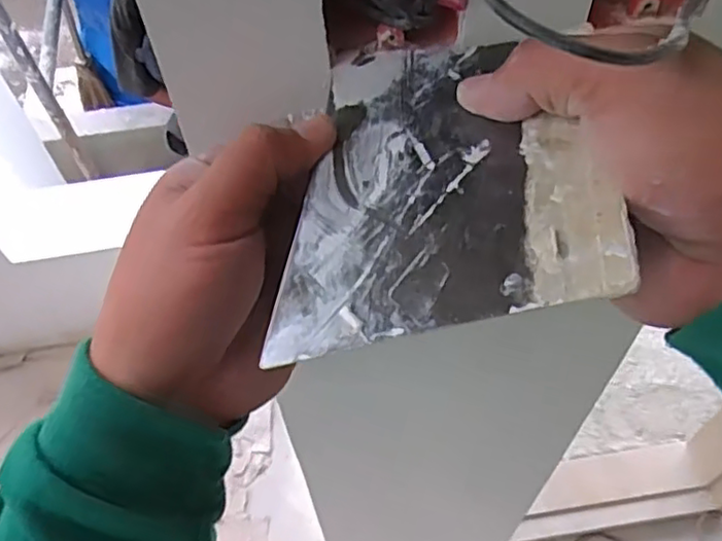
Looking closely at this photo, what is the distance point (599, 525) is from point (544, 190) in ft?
4.281

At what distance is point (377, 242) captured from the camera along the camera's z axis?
0.202 m

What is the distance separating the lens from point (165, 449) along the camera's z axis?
0.227 m

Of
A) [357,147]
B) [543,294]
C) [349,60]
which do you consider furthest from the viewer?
[349,60]

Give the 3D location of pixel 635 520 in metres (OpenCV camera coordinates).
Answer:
(0.535, 0.488, 1.299)

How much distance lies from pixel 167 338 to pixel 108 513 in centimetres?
6.3

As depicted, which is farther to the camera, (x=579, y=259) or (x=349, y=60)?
(x=349, y=60)

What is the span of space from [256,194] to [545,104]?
9.9 centimetres

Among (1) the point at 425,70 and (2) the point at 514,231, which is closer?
(2) the point at 514,231

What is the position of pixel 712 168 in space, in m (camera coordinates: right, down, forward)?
(0.089, -0.026, 0.169)

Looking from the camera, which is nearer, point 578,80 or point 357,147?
point 578,80

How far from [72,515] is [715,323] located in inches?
8.32

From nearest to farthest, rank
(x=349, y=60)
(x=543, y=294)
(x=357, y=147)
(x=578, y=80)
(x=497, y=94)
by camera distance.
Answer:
(x=543, y=294)
(x=578, y=80)
(x=497, y=94)
(x=357, y=147)
(x=349, y=60)

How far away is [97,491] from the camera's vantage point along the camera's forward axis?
223mm

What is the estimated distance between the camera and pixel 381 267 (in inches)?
7.60

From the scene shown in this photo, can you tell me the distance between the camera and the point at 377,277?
0.191 m

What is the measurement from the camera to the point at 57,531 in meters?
0.224

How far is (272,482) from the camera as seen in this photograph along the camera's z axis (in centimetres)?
144.2

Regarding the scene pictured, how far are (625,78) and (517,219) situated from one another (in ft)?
0.155

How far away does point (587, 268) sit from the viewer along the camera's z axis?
17.3cm

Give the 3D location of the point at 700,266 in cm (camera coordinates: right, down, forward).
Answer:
(9.6, -0.1, 18.8)

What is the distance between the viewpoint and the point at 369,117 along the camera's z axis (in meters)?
0.248
